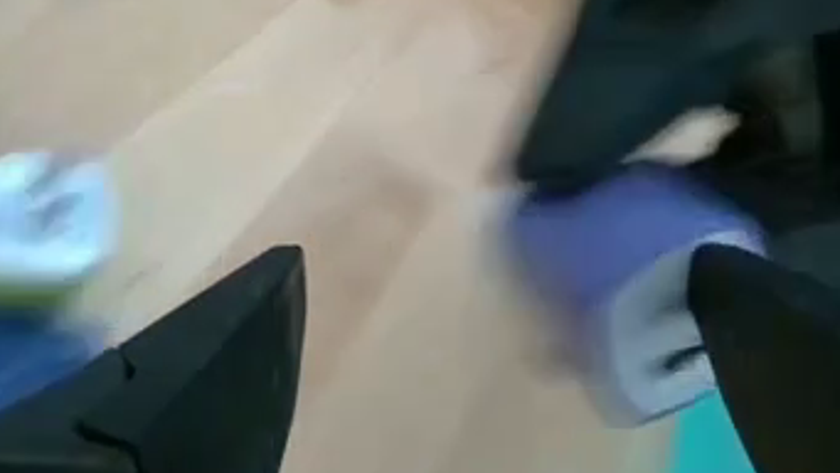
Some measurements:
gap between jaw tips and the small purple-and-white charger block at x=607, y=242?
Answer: 1.6 centimeters.
